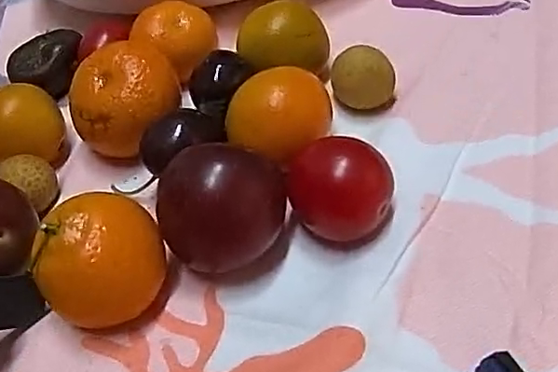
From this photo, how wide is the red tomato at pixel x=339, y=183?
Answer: approx. 3.1 cm
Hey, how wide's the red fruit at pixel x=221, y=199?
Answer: approx. 3.7 cm
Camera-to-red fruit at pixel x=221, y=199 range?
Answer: approx. 15.6 cm
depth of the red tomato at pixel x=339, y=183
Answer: approx. 15.9 cm
